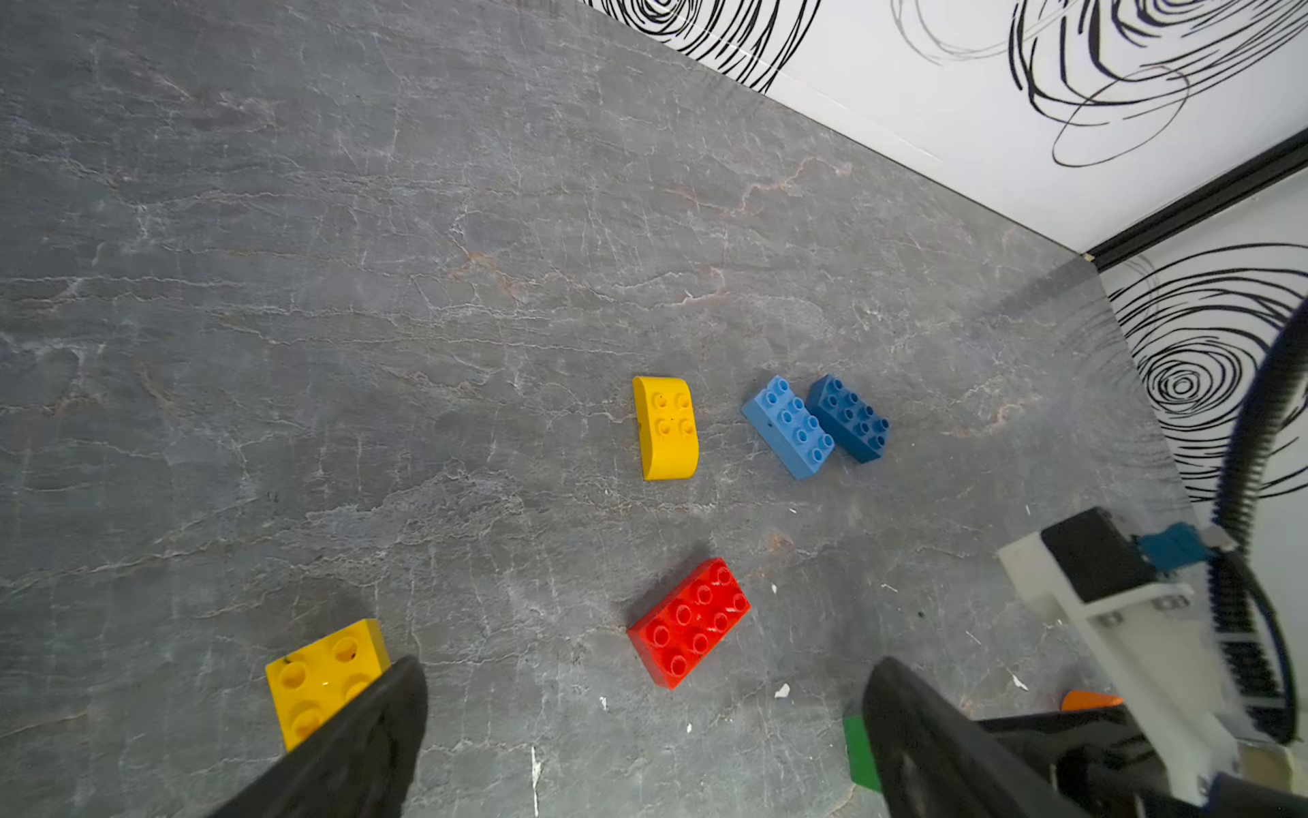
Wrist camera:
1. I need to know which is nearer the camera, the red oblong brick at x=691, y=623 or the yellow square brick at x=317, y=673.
the yellow square brick
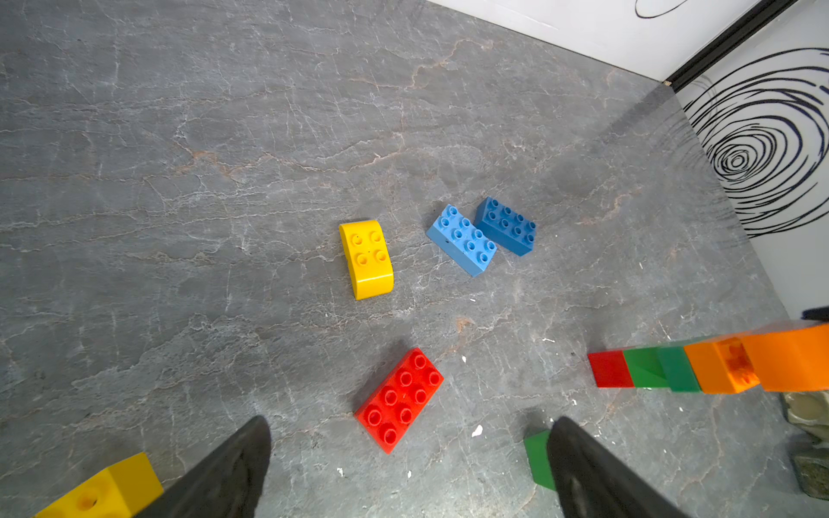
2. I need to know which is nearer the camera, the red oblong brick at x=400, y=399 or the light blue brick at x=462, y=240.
the red oblong brick
